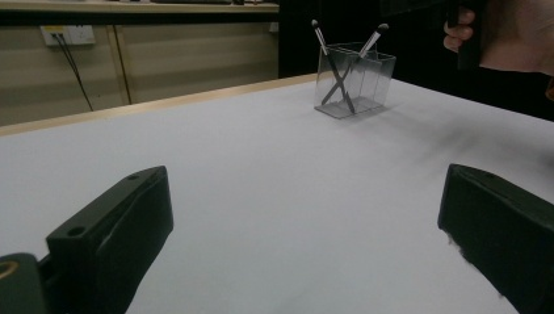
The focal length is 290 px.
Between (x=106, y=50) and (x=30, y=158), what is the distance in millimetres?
1169

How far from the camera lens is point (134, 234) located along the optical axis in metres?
0.072

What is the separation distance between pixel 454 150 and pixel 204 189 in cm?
32.8

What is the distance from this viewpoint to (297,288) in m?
0.190

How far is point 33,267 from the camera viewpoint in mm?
53

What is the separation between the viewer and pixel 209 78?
164.2 cm

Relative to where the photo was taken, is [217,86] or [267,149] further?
[217,86]

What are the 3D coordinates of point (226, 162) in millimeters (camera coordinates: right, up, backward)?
(-57, -6, -320)

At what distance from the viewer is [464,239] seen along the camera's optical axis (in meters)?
0.083

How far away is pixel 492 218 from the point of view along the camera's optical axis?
73mm

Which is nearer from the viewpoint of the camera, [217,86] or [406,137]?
[406,137]

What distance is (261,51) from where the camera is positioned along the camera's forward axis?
1.810 meters

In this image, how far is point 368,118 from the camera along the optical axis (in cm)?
45.7

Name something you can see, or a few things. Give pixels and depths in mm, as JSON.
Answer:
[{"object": "holder", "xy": [365, 82], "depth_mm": 445}, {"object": "brushes", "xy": [335, 68], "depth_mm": 425}]

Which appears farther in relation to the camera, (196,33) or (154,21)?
(196,33)

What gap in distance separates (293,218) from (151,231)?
17.8 cm

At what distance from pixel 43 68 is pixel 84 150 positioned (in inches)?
44.21

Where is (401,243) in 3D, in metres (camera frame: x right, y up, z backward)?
(0.101, -0.071, -0.231)
